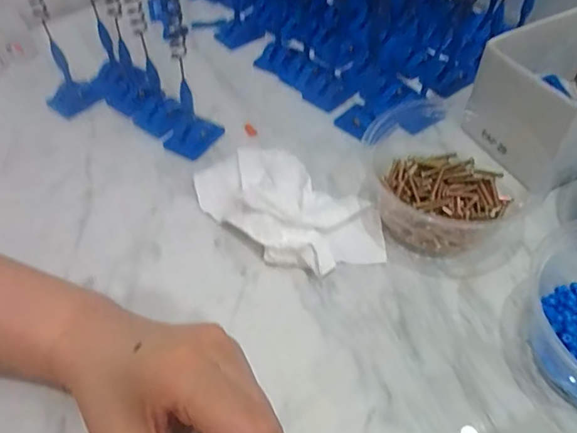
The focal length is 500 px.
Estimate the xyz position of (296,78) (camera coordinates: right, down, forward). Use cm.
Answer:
(0.7, -12.7, 46.0)

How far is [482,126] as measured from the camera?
0.395 m

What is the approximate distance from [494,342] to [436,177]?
0.396ft

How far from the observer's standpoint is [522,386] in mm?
282

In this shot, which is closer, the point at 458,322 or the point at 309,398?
the point at 309,398

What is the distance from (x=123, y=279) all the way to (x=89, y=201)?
0.082 m

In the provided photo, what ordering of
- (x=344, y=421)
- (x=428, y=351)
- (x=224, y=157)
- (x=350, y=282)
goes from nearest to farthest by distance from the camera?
(x=344, y=421)
(x=428, y=351)
(x=350, y=282)
(x=224, y=157)

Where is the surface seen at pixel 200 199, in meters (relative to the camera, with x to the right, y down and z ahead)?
(-0.065, -0.012, 0.368)

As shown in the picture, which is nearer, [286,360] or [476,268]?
[286,360]

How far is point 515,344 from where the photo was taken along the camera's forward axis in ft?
0.980

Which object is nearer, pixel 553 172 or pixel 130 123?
pixel 553 172

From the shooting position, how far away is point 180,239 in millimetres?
352

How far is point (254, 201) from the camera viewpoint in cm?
33.5

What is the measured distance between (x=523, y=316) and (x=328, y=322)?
0.122m

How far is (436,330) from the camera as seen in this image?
307 mm

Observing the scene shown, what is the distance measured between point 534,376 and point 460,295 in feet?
0.206

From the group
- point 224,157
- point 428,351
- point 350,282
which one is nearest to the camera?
point 428,351

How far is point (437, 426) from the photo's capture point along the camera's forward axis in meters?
0.270

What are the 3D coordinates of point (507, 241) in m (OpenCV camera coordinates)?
(0.153, 0.018, 0.346)

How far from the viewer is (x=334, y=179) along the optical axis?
1.286 feet

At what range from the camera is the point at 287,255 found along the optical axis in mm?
324

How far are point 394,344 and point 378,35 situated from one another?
0.320 meters

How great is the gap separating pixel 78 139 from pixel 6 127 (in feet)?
0.230
